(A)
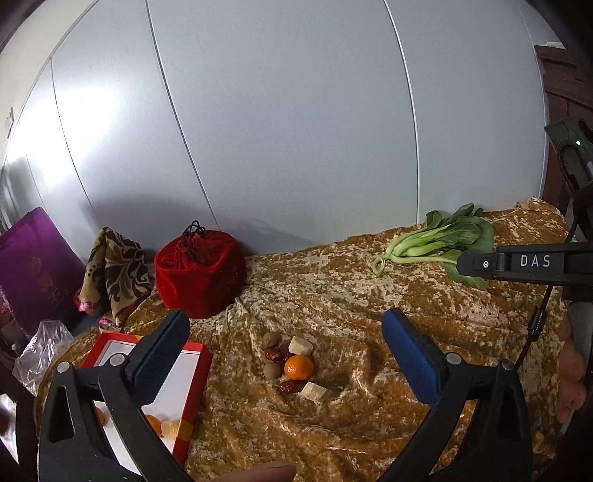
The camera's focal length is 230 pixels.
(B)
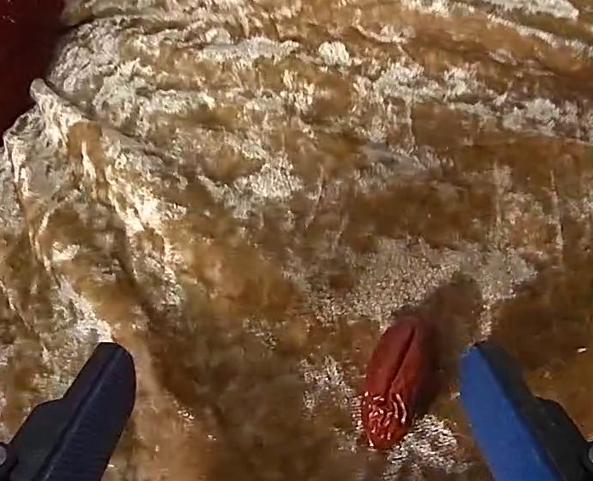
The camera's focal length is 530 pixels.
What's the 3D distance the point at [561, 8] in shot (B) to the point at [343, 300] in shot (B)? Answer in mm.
127 millimeters.
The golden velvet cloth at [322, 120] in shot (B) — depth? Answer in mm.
155 millimeters.
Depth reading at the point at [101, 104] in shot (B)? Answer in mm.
174 millimeters.
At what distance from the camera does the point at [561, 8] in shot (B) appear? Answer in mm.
154 millimeters.
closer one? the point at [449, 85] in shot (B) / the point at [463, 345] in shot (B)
The point at [463, 345] in shot (B).
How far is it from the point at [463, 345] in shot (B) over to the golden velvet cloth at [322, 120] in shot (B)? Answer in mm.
77 millimeters.
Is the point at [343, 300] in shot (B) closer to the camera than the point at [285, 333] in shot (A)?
Yes.
